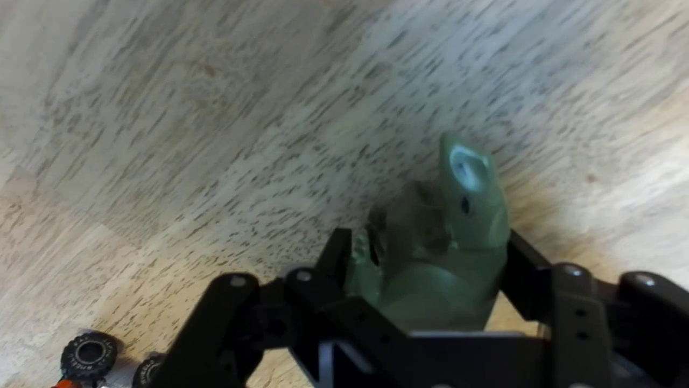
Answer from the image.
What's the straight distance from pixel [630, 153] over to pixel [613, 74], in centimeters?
3.5 cm.

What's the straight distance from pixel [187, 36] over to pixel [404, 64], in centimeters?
8.1 cm.

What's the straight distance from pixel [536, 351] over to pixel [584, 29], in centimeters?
10.8 cm.

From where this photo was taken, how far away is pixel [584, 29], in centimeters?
13.3 cm.

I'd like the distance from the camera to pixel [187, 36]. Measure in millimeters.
145 mm.

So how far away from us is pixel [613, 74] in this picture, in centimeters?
14.0 cm.

